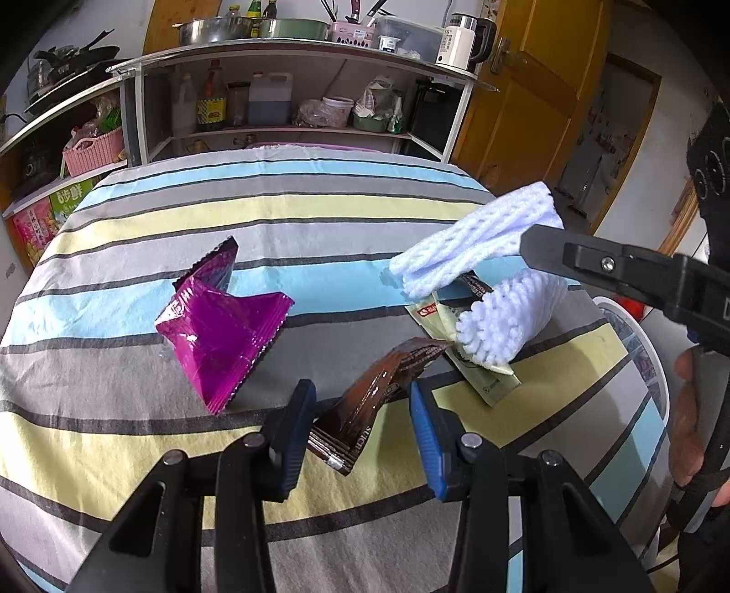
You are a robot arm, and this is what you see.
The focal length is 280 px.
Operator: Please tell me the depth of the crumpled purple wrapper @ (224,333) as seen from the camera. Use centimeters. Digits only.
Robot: 11.0
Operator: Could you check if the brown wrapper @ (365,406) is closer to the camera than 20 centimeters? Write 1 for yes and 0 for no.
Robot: 1
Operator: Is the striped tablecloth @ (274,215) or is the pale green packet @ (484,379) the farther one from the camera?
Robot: striped tablecloth
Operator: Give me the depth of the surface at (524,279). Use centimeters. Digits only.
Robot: 12.2
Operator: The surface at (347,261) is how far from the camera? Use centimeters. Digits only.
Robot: 19.2
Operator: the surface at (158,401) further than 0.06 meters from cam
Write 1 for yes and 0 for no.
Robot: 1
